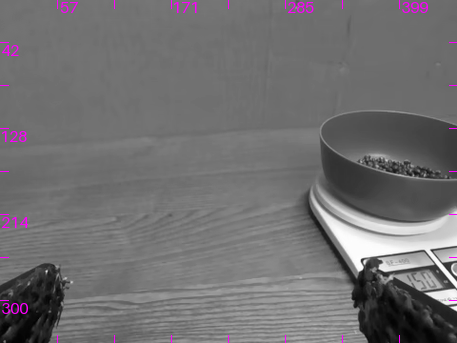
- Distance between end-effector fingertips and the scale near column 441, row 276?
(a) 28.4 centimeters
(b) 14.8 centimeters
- (a) 28.4 centimeters
